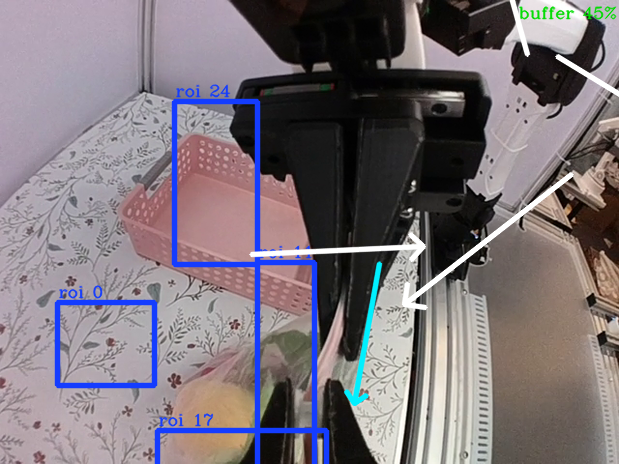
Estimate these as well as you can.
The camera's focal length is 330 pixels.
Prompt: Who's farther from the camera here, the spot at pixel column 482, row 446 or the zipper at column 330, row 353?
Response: the spot at pixel column 482, row 446

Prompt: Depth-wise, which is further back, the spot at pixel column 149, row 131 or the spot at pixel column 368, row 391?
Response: the spot at pixel column 149, row 131

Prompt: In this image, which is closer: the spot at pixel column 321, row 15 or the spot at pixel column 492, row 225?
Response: the spot at pixel column 321, row 15

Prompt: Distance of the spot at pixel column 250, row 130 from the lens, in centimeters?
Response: 11.7 cm

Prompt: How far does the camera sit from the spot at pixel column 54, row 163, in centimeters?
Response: 48.8 cm

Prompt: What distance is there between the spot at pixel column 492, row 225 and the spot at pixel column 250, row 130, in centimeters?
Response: 72.1 cm

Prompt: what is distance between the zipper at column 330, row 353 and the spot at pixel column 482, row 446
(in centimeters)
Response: 43.2 cm

